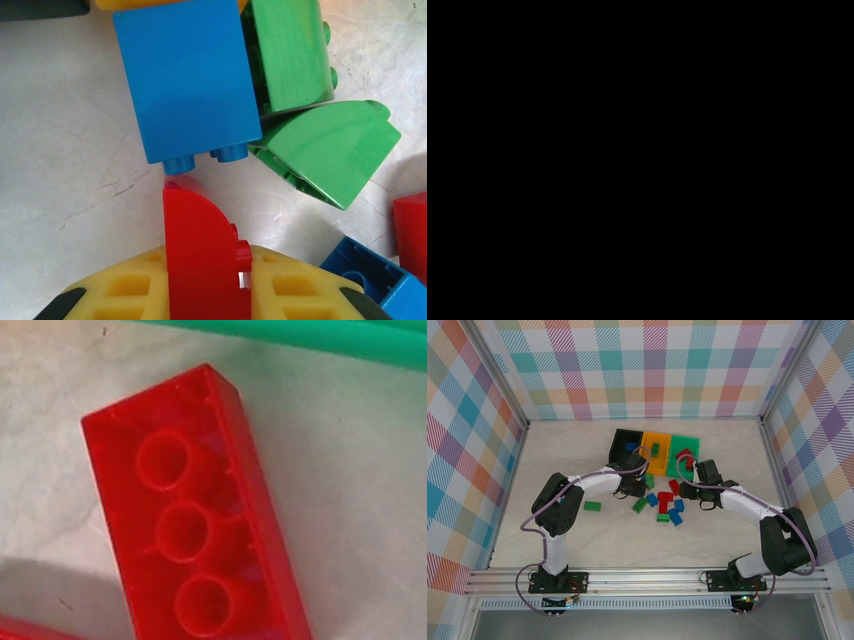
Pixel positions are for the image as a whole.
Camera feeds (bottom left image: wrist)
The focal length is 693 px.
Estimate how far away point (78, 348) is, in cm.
18.0
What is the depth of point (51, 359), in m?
0.18
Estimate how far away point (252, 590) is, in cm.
14.1
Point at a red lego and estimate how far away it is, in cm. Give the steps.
Pixel: (195, 528)
Edges: (112, 553), (271, 505)
Size in pixels = √((271 − 112)² + (553 − 505)²) = 166 px
Actual size ≈ 3.5 cm
Distance = focal length × actual size / size in pixels = 693 × 3.5 / 166 = 14.6 cm
